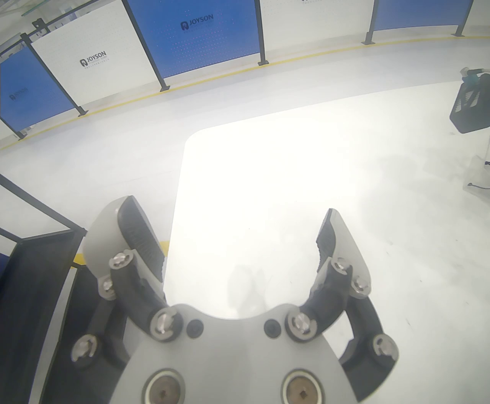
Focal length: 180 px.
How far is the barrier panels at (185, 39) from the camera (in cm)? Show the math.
Real size ~ 146.7 cm
Edge pixels: (143, 39), (258, 39)
Size in the image = 258 - 143 = 115 px
Depth = focal length * real size / size in the image = 180 * 146.7 / 115 = 229.6 cm
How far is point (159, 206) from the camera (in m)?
1.315
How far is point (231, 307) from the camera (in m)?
0.218
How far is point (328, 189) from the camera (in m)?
0.289
